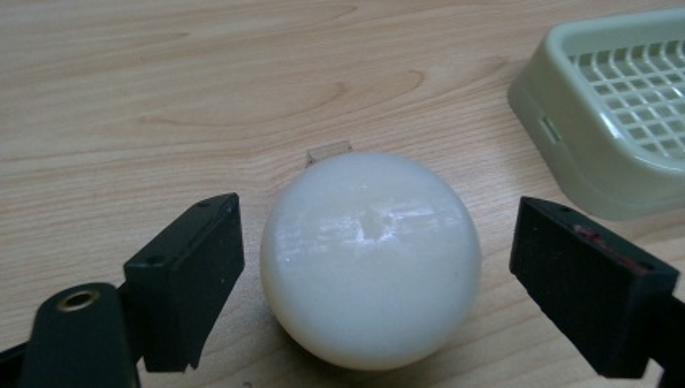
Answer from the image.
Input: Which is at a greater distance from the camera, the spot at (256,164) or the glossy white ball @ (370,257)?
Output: the spot at (256,164)
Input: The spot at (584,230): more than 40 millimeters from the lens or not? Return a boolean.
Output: true
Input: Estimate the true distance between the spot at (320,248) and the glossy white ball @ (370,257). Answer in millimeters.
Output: 14 millimeters
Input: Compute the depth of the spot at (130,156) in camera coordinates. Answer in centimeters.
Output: 15.2 centimeters
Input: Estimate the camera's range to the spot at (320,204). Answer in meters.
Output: 0.103 meters
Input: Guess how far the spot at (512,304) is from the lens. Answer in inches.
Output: 5.0 inches
